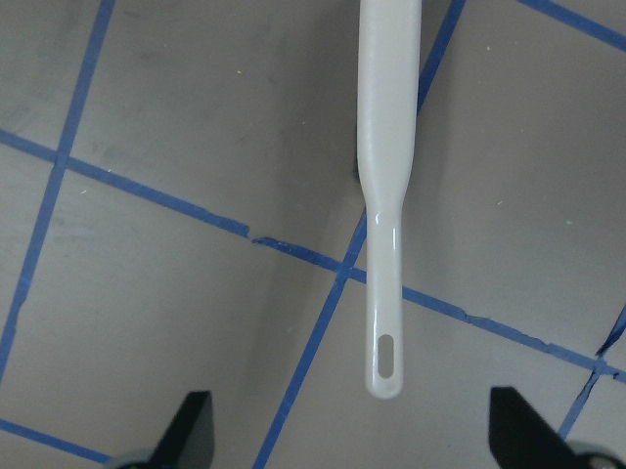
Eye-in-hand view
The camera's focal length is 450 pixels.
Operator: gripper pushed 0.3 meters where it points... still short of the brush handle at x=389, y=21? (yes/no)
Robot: No
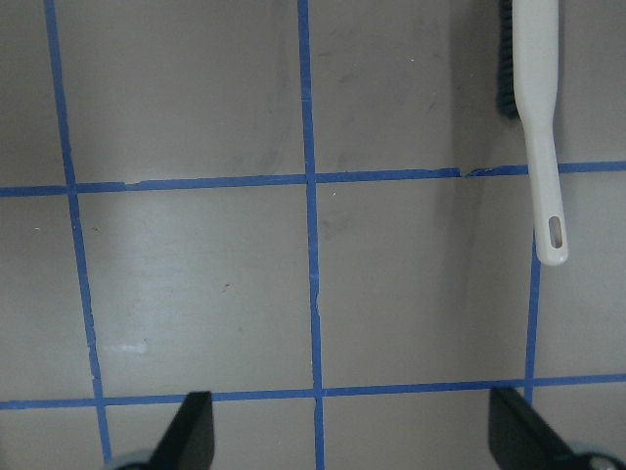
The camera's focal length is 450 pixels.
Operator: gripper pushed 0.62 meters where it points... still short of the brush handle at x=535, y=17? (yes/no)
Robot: No
